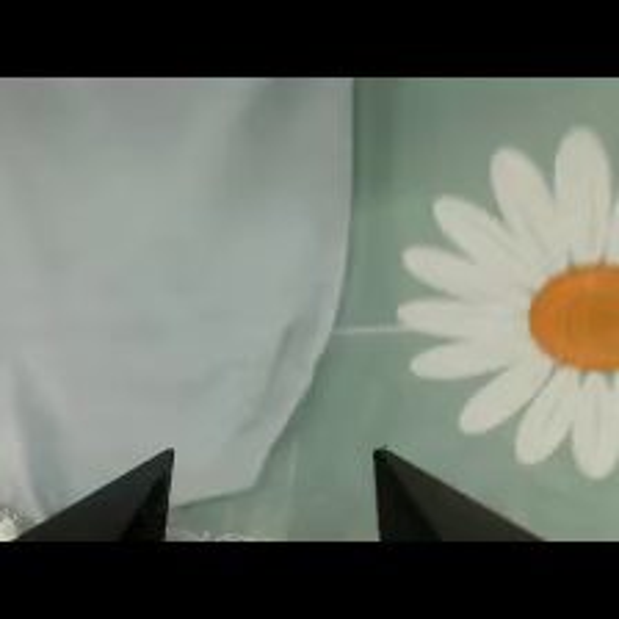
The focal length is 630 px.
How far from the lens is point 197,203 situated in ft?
0.796

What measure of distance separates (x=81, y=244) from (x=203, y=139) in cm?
7.9

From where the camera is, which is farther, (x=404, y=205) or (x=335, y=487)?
(x=335, y=487)

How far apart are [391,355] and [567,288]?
6.6cm

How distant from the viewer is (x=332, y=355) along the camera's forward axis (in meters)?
0.254

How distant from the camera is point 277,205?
0.231 meters

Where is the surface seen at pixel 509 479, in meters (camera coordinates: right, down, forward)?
(0.096, 0.054, 0.252)

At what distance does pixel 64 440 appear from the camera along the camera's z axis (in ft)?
1.129

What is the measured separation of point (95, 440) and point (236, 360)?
0.114 metres

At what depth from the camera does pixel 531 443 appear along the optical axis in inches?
9.46

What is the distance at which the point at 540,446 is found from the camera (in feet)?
0.785

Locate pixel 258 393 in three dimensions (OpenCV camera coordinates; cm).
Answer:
(-0.5, 2.2, 28.0)

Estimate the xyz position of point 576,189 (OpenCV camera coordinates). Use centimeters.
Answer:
(9.2, -4.7, 19.1)

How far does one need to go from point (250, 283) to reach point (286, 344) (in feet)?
0.096

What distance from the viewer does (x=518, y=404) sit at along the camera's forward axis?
0.234 meters

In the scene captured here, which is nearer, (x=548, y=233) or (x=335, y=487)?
(x=548, y=233)

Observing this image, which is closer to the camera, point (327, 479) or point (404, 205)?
point (404, 205)

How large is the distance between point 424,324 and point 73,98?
0.517 feet

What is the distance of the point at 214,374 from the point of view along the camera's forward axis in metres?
0.285

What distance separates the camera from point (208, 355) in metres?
0.280

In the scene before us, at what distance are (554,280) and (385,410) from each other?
0.275 feet
